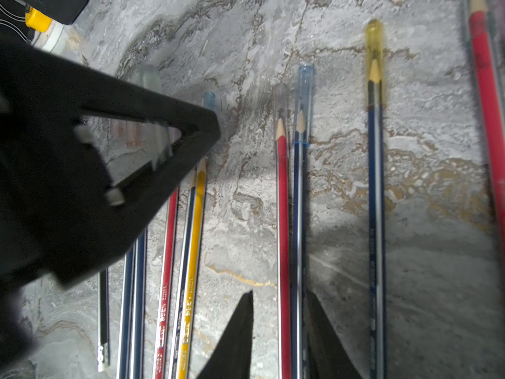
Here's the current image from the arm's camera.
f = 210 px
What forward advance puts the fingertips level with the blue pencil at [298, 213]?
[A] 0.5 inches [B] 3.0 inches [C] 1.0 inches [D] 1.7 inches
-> [D] 1.7 inches
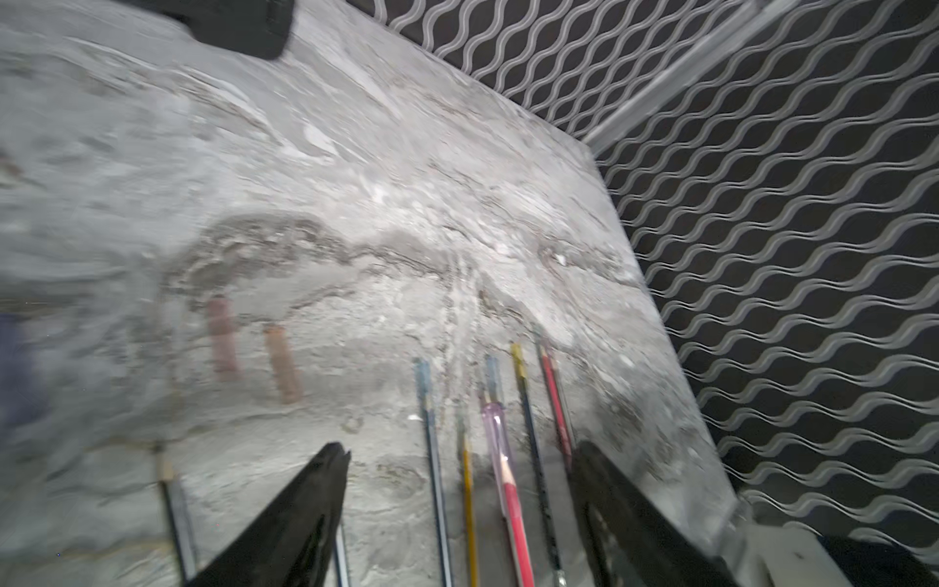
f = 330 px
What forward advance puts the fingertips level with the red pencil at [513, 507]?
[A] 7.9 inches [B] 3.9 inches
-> [B] 3.9 inches
